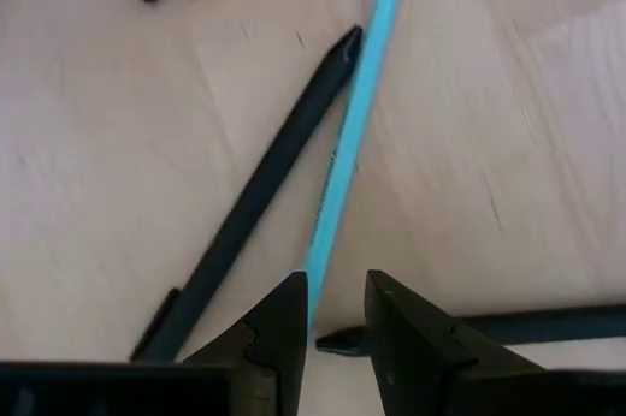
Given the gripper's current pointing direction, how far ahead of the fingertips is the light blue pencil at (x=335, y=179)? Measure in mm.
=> 19 millimetres
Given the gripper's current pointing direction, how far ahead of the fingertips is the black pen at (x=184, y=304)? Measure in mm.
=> 10 millimetres
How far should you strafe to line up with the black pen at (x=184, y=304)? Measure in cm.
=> 4.7 centimetres left
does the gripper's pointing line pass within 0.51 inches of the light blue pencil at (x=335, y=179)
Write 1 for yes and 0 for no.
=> 0
